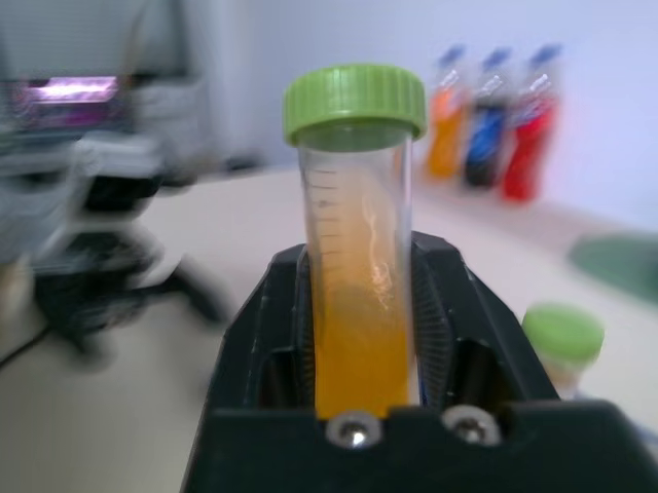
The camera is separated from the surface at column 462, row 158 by 0.836 m.
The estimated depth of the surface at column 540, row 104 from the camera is 0.641 m.
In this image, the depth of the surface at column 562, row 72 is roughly 0.638 m.
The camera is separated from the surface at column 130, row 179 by 0.228 m.
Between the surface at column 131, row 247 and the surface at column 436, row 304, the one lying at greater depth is the surface at column 131, row 247.
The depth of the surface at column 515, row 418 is 0.056 m.
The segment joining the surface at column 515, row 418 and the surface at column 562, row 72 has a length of 0.740 m.
